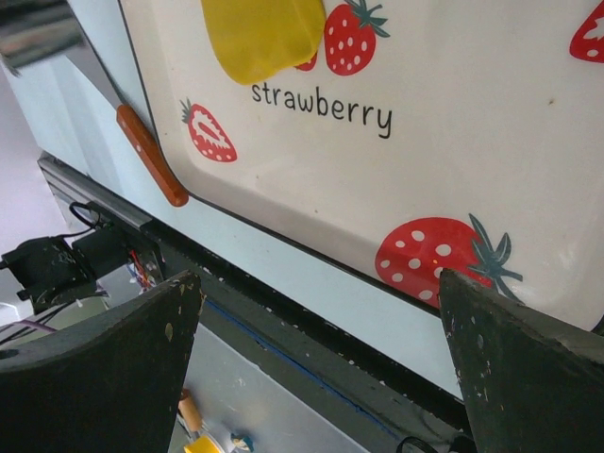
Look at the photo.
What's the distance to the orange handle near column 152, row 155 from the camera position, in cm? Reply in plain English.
I'd say 39.5 centimetres.
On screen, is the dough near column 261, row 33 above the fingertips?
Yes.
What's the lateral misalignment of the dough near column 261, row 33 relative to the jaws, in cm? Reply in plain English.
For the dough near column 261, row 33: 3.4 centimetres to the left.
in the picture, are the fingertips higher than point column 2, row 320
Yes.
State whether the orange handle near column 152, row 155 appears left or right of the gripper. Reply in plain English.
Left, that's it.
